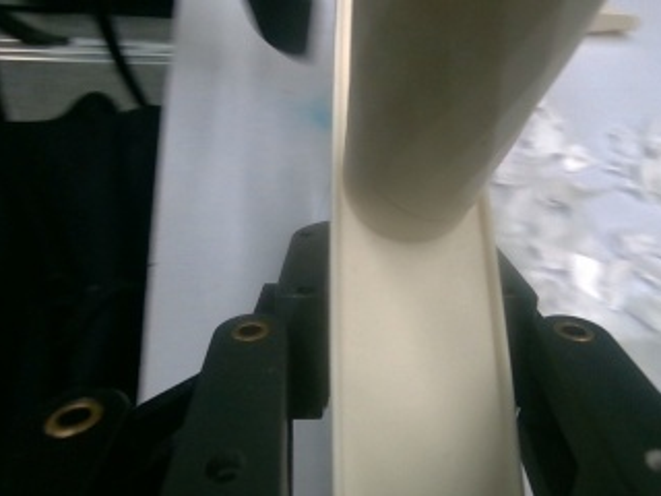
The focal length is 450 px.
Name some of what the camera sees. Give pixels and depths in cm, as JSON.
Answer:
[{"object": "round handle", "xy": [449, 94], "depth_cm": 6.2}]

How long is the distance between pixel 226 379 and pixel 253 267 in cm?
13.8

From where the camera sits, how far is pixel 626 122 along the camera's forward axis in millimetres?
280

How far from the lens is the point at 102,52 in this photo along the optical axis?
4.186ft

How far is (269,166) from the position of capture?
230mm

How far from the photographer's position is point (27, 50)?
1252 millimetres

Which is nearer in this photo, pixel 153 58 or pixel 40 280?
pixel 40 280

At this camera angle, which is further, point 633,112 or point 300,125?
point 633,112

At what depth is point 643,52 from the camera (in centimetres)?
32.7

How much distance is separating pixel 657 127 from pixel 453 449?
31.0 centimetres

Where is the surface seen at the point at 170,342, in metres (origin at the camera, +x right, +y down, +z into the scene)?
(-0.062, 0.037, 0.178)

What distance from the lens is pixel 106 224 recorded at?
0.272 metres

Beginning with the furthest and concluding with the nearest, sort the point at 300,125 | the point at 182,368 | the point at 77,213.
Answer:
the point at 77,213, the point at 300,125, the point at 182,368

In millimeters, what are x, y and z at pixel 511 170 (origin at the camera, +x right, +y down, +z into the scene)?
(101, -43, 246)

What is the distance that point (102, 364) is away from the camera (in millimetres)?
239

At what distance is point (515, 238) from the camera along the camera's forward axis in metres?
0.221
